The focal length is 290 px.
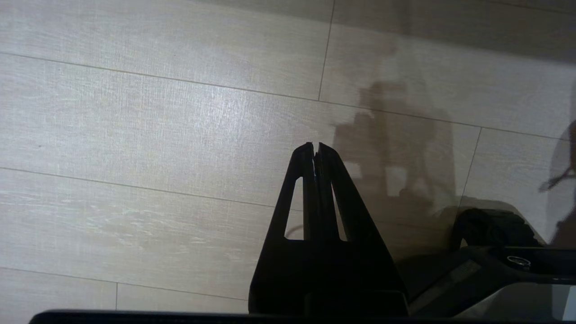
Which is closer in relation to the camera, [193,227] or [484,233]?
[484,233]

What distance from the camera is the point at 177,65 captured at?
48.4 cm

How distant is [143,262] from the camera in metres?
0.552

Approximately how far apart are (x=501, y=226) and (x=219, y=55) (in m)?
0.511

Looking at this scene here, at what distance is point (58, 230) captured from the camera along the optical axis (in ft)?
1.781

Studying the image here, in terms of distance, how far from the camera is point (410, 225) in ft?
1.770

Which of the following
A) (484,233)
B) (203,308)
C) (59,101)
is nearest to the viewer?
(484,233)

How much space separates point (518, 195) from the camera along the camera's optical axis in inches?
20.75

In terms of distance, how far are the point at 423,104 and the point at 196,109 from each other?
0.385 meters

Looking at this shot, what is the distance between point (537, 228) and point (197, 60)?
681 mm

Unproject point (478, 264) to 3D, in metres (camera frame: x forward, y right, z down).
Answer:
(0.331, 0.216, 0.114)

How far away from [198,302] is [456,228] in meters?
0.503

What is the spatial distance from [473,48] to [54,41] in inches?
27.11

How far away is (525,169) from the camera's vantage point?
20.40 inches

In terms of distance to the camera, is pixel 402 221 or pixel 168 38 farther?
pixel 402 221

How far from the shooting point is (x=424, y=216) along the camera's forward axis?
21.10 inches

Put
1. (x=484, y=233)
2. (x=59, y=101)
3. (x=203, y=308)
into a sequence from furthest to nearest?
(x=203, y=308) → (x=59, y=101) → (x=484, y=233)

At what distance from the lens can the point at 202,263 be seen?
21.73 inches

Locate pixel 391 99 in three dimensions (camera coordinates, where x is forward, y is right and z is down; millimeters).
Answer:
(495, 174, -110)

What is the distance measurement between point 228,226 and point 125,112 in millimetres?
267

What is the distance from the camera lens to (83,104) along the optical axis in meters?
0.497

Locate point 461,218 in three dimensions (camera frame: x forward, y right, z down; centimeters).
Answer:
(51.5, 30.6, 9.5)

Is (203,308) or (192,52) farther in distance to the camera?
(203,308)
